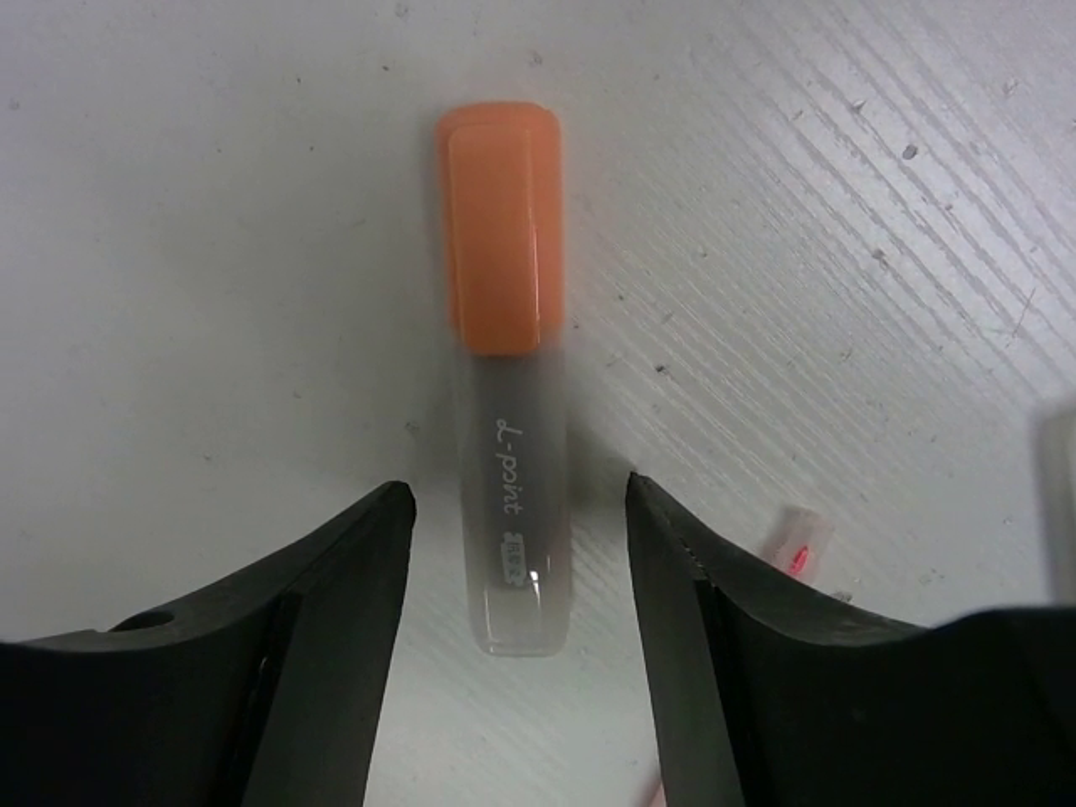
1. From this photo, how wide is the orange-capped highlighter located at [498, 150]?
Close to 2.2 cm.
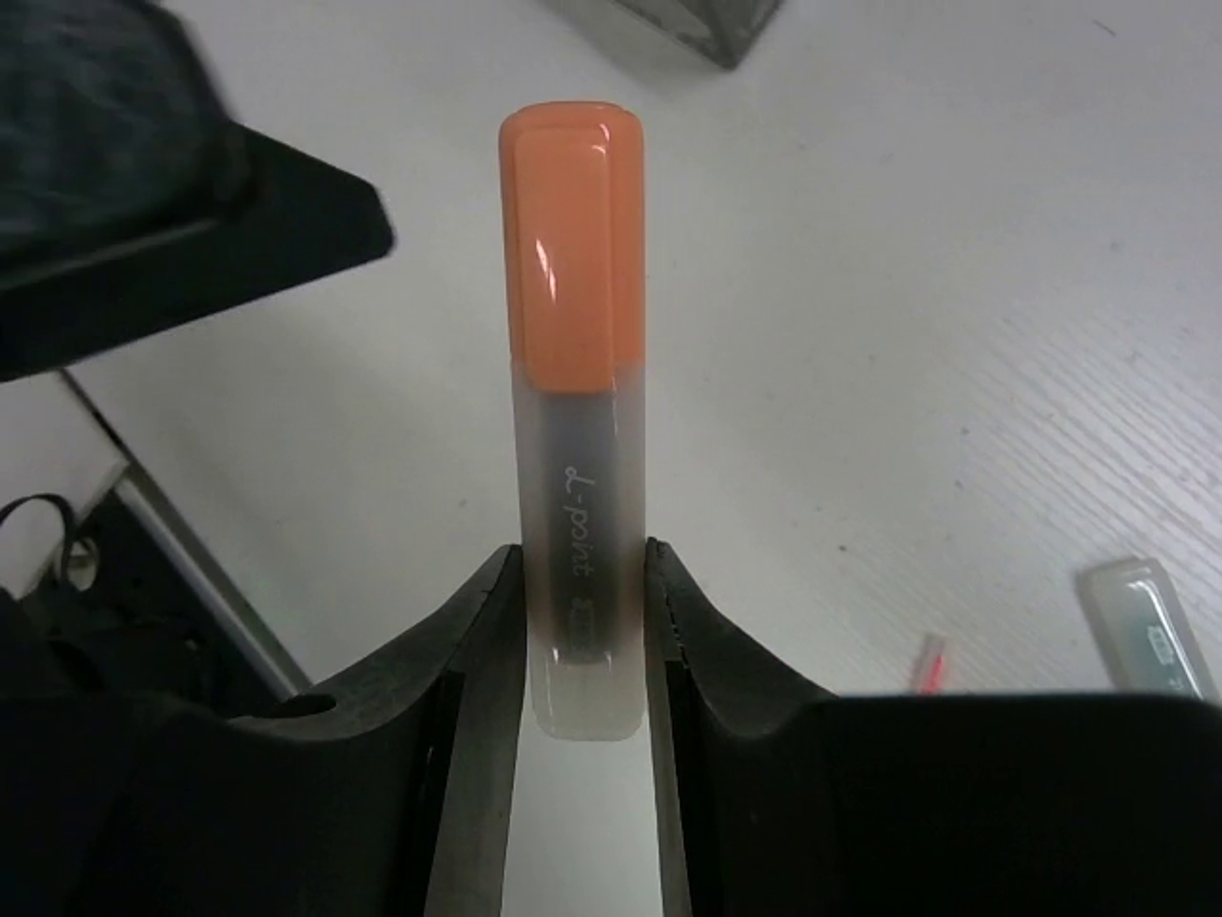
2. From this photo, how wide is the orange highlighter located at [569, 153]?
Close to 2.3 cm.
